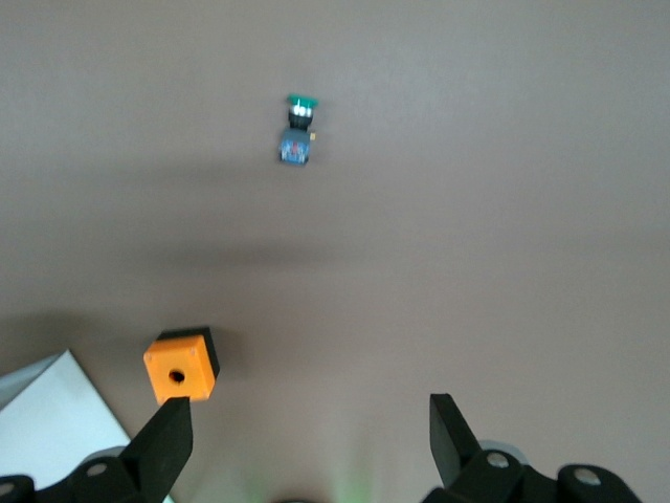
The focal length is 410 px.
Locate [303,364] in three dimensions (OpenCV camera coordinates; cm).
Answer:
(-5.2, 16.7, 61.0)

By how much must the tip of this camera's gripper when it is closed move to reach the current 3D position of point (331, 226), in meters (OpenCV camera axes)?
(0.002, -0.095, 0.381)

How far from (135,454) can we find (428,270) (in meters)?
0.490

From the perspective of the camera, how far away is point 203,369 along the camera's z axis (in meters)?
0.541

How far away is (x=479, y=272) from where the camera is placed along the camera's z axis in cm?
57.0

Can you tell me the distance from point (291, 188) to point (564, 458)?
2.096 feet

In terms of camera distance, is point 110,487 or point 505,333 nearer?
point 110,487

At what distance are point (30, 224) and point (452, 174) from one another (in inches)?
22.12

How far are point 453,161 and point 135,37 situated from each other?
0.412 meters

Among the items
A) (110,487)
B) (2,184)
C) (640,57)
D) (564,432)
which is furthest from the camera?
(564,432)

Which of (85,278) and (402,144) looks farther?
(85,278)

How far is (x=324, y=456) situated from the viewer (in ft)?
2.189

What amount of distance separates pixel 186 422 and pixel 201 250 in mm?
431

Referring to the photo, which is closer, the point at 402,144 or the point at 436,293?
the point at 402,144

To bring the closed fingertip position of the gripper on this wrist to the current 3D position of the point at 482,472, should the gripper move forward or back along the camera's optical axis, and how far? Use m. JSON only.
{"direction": "back", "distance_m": 0.064}

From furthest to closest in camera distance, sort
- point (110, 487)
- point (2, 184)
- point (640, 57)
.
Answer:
point (2, 184), point (640, 57), point (110, 487)

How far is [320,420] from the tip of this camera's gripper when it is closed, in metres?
0.524

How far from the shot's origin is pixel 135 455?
0.115m

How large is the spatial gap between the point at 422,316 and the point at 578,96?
13.73 inches

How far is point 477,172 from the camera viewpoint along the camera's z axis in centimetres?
52.6

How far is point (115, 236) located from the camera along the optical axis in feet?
1.777

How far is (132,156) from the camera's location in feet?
1.674

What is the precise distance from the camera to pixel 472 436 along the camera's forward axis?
0.381 ft

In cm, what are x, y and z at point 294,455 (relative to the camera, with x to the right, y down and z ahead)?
(-7.1, 33.4, 66.6)

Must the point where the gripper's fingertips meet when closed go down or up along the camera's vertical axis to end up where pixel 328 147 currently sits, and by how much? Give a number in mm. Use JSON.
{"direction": "up", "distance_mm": 193}

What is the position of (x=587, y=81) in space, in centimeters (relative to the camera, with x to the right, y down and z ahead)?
(30.8, -21.1, 49.3)

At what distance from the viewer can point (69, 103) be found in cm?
48.9
